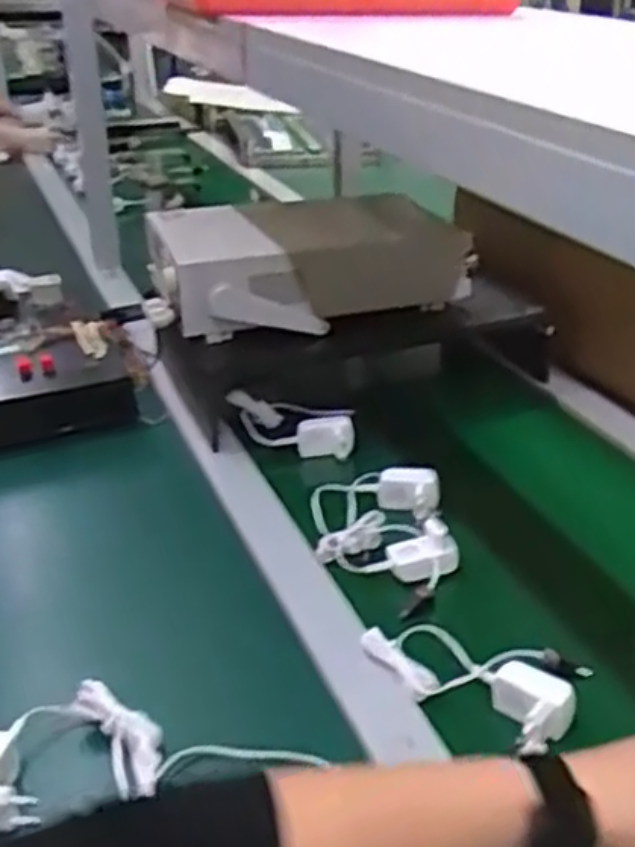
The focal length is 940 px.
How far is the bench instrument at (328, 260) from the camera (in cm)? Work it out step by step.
Endpoints: (151, 272), (472, 249)
Physical size: about 39.5 cm
Size in pixels = sqrt((472 - 151)^2 + (272 - 249)^2) = 322 px
Distance from the camera = focal length * physical size / size in pixels = 940 * 39.5 / 322 = 115.3 cm
